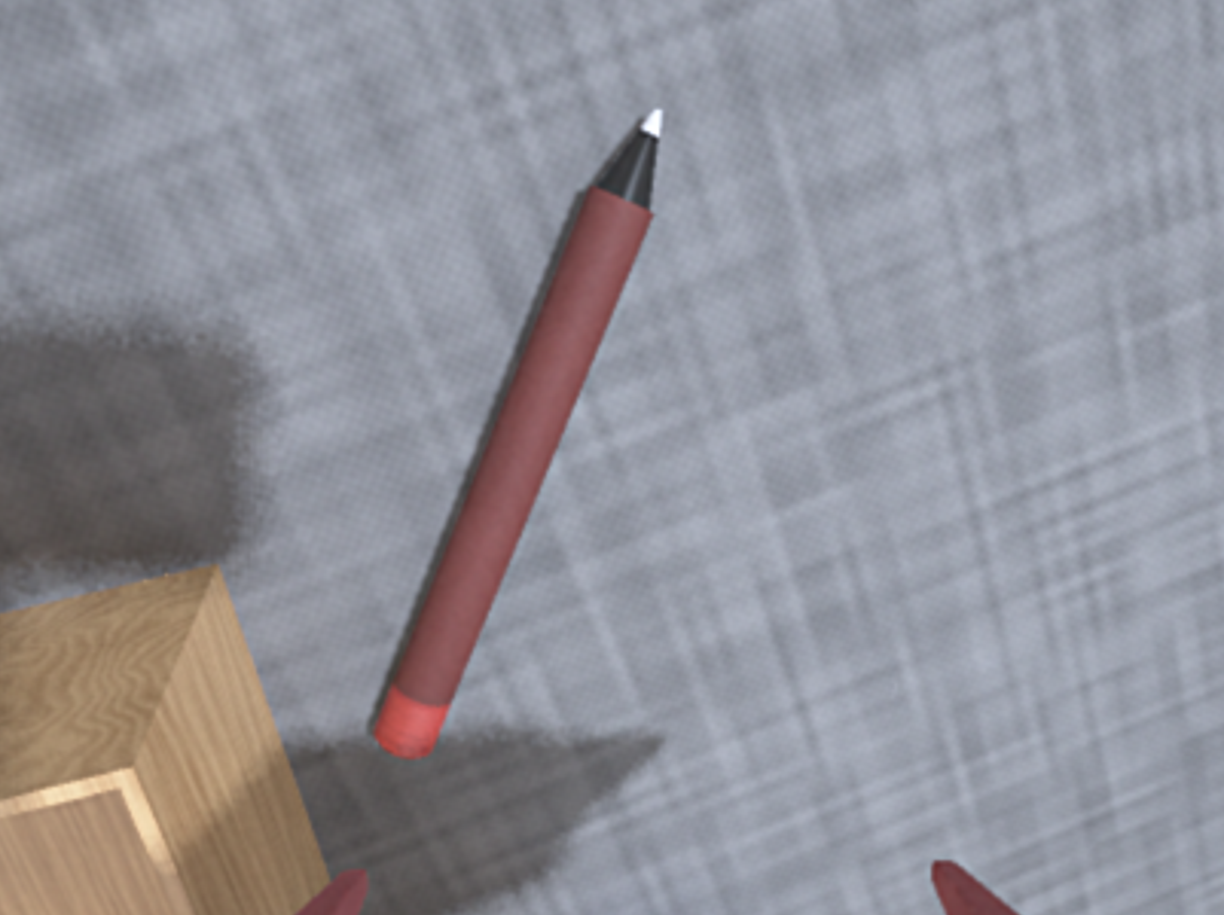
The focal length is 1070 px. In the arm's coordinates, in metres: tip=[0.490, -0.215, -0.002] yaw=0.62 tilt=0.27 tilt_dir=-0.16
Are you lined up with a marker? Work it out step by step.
Marker: at (523, 446)
Spot straight below the gripper: (570, 632)
Error right in the image ~ -0.008 m
Error up in the image ~ 0.041 m
Image right, in the arm's axes = (cos(yaw), sin(yaw)) = (cos(0.62), sin(0.62)) = (0.814, 0.581)
Image up, in the arm's axes = (-sin(yaw), cos(yaw)) = (-0.581, 0.814)
Move = error right * image right + error up * image up = -0.008 * (0.814, 0.581) + 0.041 * (-0.581, 0.814) = (-0.030, 0.029) m
Target = tip + move = (0.490, -0.215) + (-0.030, 0.029) = (0.460, -0.186) m
Length of the move = sqrt((-0.030)**2 + 0.029**2) = 0.042 m
Lined up (within 0.02 m)? 0.042 >= 0.02, so no
